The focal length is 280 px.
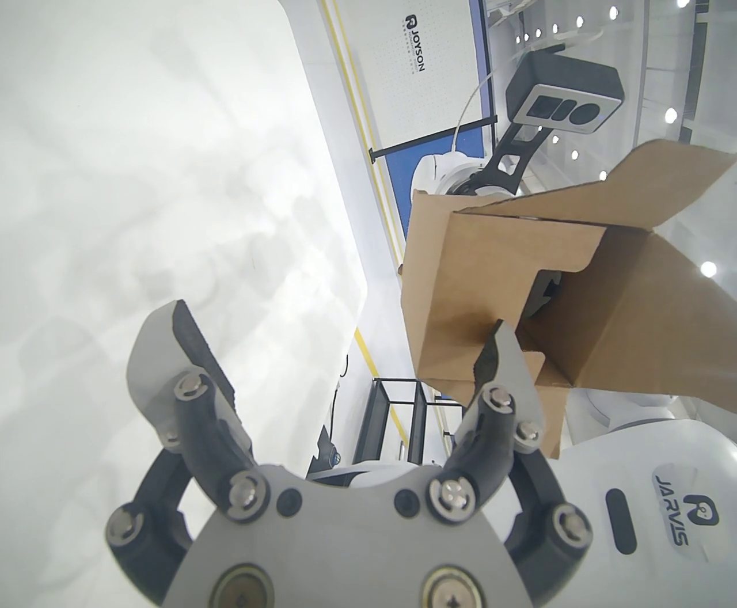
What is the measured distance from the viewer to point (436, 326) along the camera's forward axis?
0.122 metres

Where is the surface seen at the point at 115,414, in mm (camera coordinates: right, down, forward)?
(-170, 76, 189)

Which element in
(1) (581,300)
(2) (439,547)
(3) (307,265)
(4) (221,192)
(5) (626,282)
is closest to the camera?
(2) (439,547)

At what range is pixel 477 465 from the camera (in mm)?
63

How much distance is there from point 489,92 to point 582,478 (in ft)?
9.326

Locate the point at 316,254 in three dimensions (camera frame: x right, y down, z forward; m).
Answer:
(-0.063, -0.096, 0.489)

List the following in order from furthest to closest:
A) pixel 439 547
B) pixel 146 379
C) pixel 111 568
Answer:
pixel 111 568 → pixel 146 379 → pixel 439 547

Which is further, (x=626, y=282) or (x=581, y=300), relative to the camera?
(x=581, y=300)

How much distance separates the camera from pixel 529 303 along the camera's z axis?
0.502ft

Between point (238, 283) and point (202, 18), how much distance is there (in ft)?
0.958

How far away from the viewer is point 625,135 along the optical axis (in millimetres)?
3720

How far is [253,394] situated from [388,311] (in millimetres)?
2642

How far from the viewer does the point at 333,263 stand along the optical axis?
1.828 feet

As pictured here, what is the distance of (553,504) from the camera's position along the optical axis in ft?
0.215

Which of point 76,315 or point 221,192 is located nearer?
point 76,315

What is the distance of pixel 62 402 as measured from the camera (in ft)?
0.525

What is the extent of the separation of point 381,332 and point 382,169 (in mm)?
1780

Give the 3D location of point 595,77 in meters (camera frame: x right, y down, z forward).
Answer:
(0.156, -0.148, 0.158)

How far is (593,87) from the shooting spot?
0.516 feet

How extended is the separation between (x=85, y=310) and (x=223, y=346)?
124 millimetres

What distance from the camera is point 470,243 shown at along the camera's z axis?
0.104 m

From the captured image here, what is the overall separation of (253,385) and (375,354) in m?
2.148

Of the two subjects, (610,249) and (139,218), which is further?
(139,218)
